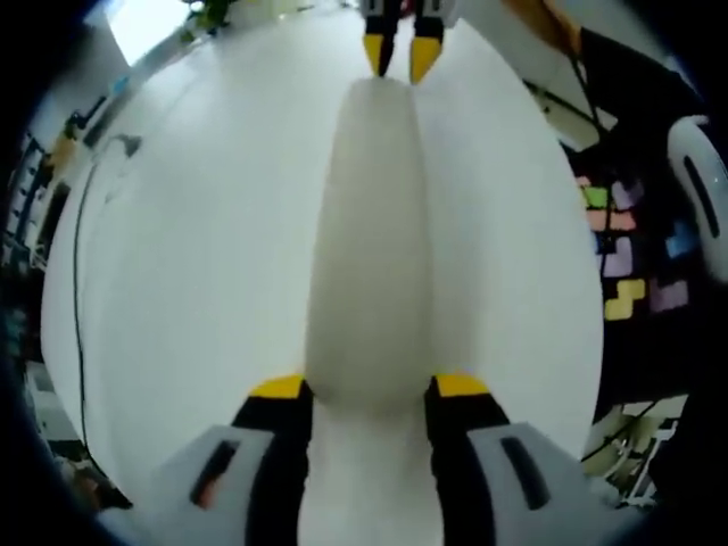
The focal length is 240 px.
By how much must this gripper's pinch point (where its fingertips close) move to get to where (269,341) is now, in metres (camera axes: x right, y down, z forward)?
(-0.056, -0.009, 0.000)

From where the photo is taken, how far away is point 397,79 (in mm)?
201

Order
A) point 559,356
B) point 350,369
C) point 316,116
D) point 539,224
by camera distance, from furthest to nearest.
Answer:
point 316,116 > point 539,224 > point 559,356 > point 350,369

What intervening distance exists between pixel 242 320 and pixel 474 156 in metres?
0.206

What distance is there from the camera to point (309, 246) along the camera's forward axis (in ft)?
0.462

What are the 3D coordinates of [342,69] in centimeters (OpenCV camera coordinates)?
(-3.3, -23.9, 20.8)

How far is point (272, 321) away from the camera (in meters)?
0.128

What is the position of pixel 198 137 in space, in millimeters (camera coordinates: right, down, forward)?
(-192, -148, 181)

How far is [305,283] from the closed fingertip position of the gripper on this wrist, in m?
0.056

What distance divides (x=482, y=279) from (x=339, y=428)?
122 mm

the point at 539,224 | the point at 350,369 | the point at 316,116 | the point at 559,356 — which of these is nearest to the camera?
the point at 350,369

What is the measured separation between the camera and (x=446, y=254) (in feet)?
0.459

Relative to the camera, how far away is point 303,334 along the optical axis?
0.126 m

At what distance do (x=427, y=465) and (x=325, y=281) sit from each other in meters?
0.124

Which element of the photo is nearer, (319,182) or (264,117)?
(319,182)

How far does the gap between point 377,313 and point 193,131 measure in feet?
0.955

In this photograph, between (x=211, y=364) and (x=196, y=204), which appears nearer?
(x=211, y=364)

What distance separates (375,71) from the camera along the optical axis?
0.520ft

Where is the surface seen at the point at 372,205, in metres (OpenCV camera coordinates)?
(0.001, -0.034, 0.124)

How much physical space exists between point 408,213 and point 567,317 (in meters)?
0.138

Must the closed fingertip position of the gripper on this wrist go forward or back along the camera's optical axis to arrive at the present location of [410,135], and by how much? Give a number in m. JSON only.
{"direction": "forward", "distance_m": 0.022}

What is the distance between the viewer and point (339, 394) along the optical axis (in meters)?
0.097

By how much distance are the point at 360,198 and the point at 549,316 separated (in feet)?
0.483

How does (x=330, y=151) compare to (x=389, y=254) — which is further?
(x=330, y=151)

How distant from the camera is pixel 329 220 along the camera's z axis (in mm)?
126

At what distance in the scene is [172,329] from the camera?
124 mm

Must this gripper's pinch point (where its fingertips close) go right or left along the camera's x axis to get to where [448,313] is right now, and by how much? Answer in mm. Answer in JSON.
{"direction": "right", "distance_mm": 47}
